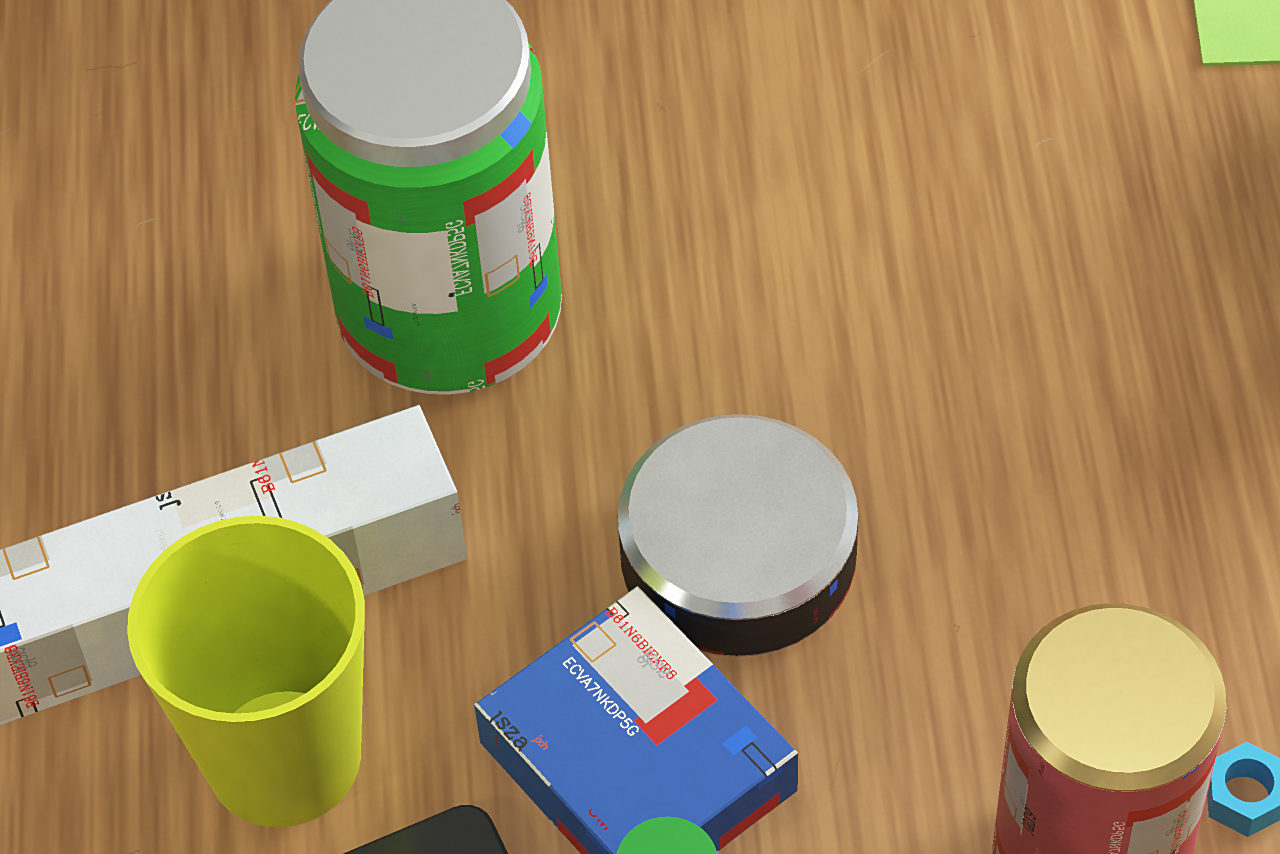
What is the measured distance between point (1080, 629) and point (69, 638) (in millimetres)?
351

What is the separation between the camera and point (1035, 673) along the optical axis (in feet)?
3.374

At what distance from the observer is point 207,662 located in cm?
113.7

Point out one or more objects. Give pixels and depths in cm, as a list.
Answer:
- cup (255, 652): 114.9 cm
- jar (431, 188): 112.9 cm

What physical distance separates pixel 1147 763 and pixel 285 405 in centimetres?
38.5

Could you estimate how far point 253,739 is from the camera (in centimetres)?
107.0

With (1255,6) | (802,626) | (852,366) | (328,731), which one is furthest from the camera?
(1255,6)

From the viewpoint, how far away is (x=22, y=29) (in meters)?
1.347

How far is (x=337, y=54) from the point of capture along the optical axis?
1.136 m

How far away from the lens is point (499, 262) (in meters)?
1.178

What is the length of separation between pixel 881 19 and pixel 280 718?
0.432m

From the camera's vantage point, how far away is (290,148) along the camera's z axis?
4.291ft

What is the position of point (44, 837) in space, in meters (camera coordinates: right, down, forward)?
(-0.206, 0.142, 1.145)

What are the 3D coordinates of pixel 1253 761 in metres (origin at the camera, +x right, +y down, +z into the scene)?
(0.210, 0.114, 1.132)

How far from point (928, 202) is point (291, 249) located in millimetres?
247

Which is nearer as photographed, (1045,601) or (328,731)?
(328,731)

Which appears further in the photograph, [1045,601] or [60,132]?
[60,132]

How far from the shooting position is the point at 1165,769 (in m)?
1.010
